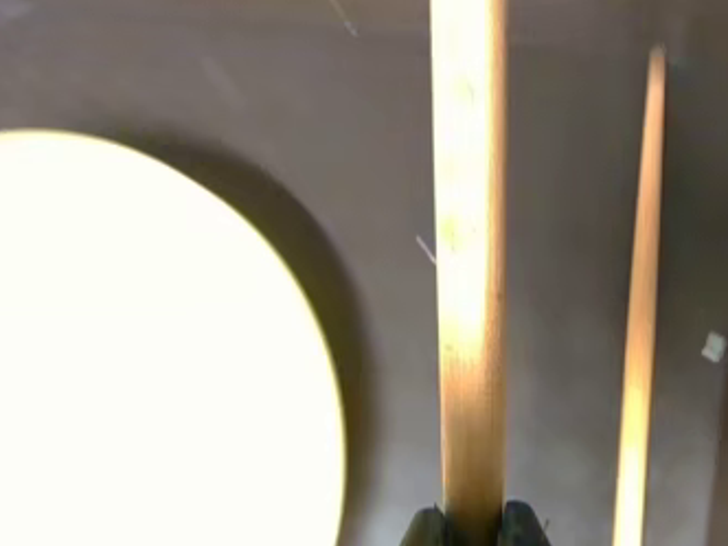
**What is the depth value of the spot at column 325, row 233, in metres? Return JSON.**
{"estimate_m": 0.233}

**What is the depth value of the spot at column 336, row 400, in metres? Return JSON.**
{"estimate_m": 0.210}

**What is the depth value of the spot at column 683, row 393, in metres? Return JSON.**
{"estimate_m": 0.193}

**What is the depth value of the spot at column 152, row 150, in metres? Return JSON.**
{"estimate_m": 0.256}

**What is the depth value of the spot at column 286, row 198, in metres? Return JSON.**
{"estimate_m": 0.240}

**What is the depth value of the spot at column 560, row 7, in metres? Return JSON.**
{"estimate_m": 0.228}

